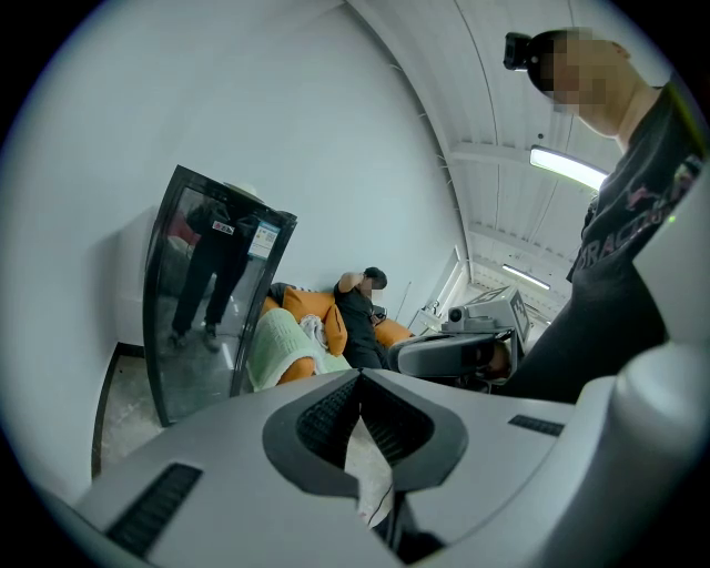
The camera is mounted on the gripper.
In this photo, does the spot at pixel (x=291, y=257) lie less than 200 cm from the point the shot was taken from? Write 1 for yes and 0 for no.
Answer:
1
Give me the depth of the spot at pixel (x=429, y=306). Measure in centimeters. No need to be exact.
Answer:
351 cm
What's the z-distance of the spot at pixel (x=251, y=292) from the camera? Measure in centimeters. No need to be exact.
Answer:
50 cm
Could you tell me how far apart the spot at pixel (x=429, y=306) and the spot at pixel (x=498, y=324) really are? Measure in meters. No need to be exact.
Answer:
3.69 m
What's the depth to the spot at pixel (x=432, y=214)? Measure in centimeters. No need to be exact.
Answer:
208 cm
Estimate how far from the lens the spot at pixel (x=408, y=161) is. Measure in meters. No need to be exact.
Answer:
1.42 m
